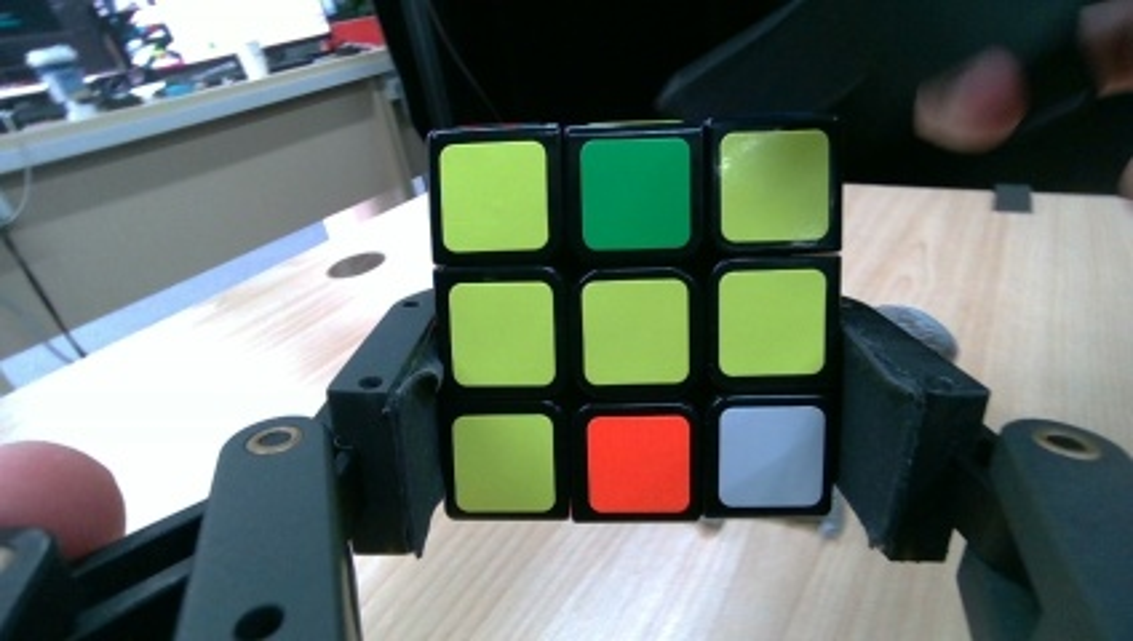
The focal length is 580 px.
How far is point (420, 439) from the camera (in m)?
0.08
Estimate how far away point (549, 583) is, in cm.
19.9
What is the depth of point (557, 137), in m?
0.08
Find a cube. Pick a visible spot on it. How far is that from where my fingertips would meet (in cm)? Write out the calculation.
Where the fingertips would meet: at (617, 330), depth ≈ 11.2 cm
Cube: at (637, 321), depth ≈ 8.5 cm
Forward = object depth - fingertip depth = 8.5 - 11.2 = -2.7 cm
Right of the fingertips ≈ 0.1 cm
Down from the fingertips ≈ -0.2 cm
Total distance = √(forward² + right² + down²) = √((-2.7)² + 0.1² + (-0.2)²) = 2.7 cm
